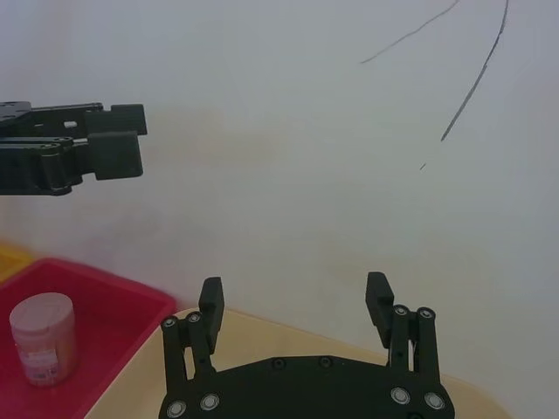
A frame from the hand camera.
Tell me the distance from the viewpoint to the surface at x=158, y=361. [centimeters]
about 34.1 centimeters
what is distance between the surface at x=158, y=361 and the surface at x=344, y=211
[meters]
about 0.237 meters
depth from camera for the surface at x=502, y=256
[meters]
about 0.289 meters
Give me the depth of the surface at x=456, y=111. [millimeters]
about 252 millimeters
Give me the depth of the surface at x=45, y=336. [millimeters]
about 309 millimeters
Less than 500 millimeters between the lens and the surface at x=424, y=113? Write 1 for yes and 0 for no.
1
